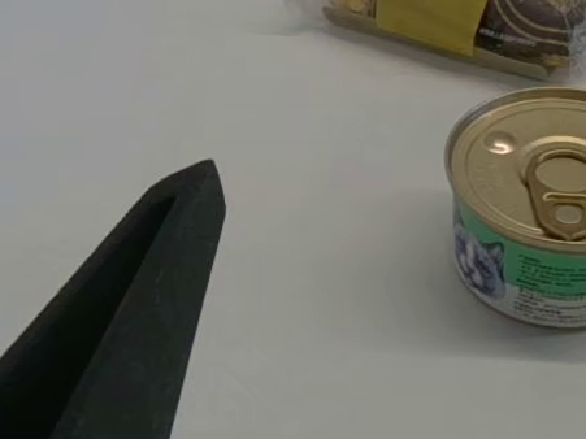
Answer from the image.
depth at pixel (42, 122):
37.3 centimetres
camera range to the gold-lidded can:
23.6 centimetres
